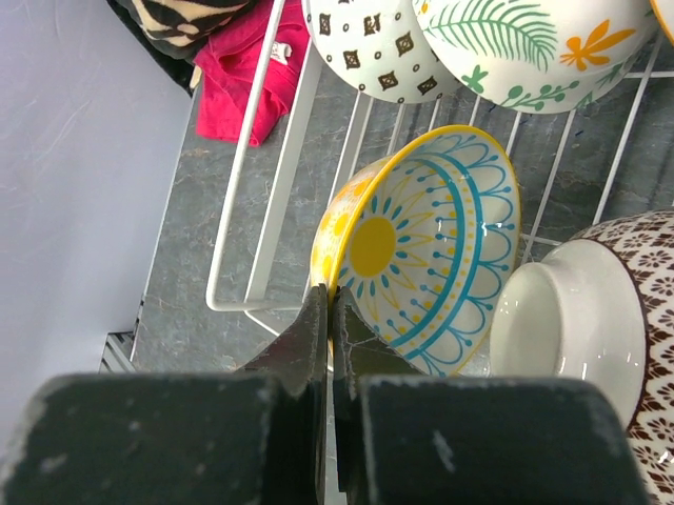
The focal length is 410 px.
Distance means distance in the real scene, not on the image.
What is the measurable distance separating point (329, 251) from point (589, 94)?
0.460ft

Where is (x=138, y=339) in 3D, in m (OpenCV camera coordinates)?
(-0.284, 0.123, 0.586)

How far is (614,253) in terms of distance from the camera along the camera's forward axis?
0.404 ft

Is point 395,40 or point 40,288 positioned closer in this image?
point 395,40

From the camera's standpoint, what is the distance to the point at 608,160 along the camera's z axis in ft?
0.755

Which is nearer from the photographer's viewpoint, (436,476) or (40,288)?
(436,476)

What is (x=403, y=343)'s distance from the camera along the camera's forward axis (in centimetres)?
19.6

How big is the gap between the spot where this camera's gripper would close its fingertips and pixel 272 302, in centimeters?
12.7

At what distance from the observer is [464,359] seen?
0.655 feet

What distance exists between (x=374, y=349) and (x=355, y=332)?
0.036ft

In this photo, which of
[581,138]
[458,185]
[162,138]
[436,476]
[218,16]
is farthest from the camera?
[162,138]

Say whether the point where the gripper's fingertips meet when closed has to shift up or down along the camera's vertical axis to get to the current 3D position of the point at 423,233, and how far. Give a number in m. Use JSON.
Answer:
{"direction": "up", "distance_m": 0.027}

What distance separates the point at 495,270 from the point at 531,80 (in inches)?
3.57

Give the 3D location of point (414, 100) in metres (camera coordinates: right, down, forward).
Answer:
(0.044, -0.087, 0.232)

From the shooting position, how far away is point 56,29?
48.3 cm

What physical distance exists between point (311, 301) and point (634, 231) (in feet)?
0.335

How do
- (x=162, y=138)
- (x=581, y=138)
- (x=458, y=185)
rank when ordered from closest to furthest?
(x=458, y=185) → (x=581, y=138) → (x=162, y=138)

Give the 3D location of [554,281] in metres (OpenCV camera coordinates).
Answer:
(0.066, 0.008, 0.124)

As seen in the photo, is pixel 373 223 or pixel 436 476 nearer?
pixel 436 476

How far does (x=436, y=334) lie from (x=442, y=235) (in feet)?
0.164

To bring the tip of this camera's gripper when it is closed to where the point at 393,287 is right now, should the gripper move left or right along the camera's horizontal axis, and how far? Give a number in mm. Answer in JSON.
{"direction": "right", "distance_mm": 30}

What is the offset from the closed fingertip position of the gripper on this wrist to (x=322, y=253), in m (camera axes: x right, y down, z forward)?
(-0.003, -0.017, 0.001)

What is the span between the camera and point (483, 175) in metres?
0.191

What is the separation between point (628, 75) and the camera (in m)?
0.220

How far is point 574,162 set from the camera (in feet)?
0.791

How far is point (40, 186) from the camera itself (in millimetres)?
522

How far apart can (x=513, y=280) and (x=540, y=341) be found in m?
0.027
